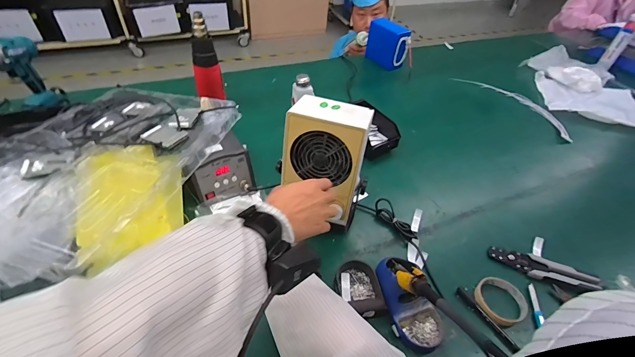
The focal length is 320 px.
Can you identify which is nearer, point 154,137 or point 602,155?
point 154,137

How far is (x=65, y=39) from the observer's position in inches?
84.72

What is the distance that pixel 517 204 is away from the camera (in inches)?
30.57

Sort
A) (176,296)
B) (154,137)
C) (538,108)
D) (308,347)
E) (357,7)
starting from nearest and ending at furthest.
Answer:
(176,296) < (308,347) < (154,137) < (538,108) < (357,7)

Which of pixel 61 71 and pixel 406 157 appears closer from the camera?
pixel 406 157

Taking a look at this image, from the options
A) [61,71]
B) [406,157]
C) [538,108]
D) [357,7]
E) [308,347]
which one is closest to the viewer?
[308,347]

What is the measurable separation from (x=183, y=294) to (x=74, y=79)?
2.648 meters

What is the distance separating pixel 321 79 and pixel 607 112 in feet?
3.144

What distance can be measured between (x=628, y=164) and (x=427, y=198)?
0.624m

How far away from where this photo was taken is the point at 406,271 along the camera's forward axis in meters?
0.525

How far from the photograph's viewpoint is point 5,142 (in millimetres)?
595

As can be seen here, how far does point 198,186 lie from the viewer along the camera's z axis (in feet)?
2.179

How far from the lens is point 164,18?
226.3 centimetres

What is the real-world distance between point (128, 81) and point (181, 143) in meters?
1.925

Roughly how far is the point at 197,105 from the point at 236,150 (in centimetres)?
17.8

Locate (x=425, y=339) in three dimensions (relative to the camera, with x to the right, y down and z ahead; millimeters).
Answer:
(173, 257, 512)

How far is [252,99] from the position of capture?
3.615 feet

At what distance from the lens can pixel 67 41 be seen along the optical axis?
7.087 feet

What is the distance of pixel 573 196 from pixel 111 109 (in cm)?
115.9

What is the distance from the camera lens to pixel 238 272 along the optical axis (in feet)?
0.828

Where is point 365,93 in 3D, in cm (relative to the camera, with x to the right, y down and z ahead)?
(16.0, -28.2, 106.3)

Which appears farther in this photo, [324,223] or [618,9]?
[618,9]

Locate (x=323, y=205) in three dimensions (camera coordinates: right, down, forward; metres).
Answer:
(0.008, 0.038, 0.450)
